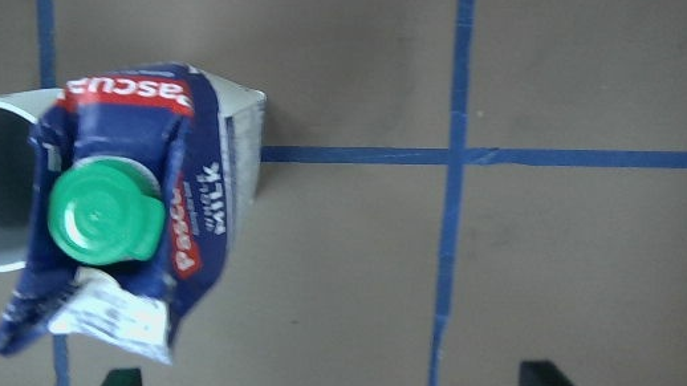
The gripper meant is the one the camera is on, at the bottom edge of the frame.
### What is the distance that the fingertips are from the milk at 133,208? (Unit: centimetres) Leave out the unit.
7.1

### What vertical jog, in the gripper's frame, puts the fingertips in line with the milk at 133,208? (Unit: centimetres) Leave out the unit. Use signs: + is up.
4.0

